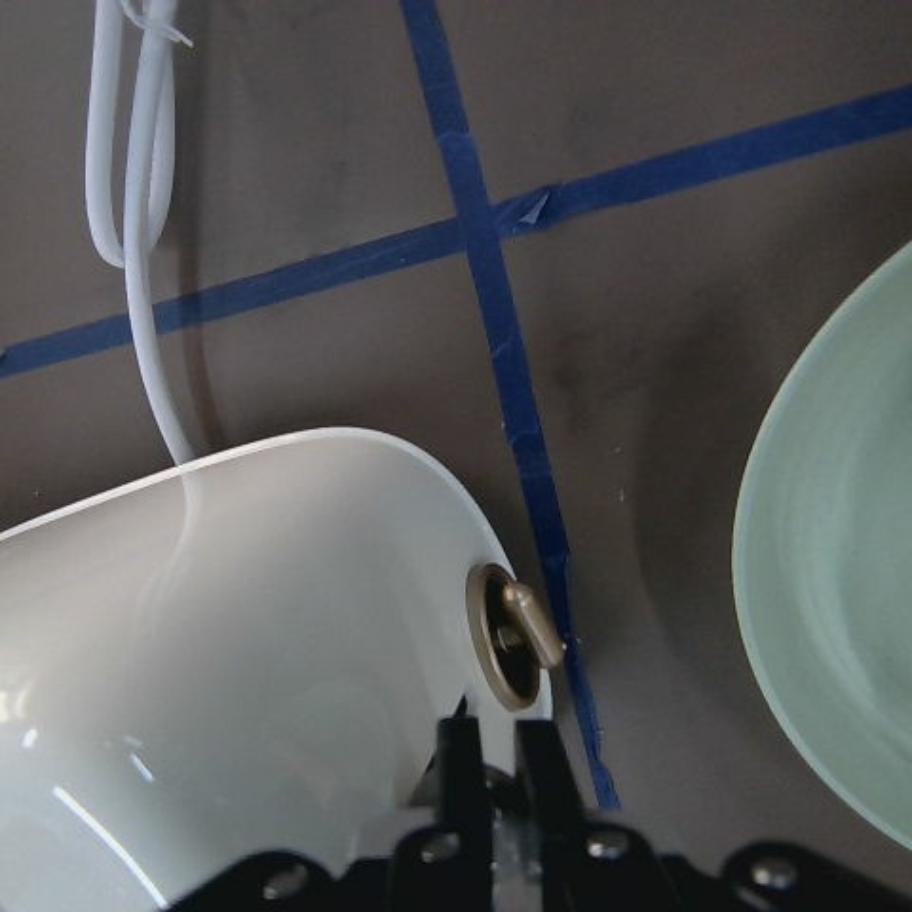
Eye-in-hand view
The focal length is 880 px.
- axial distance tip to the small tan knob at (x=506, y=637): 7.0 centimetres
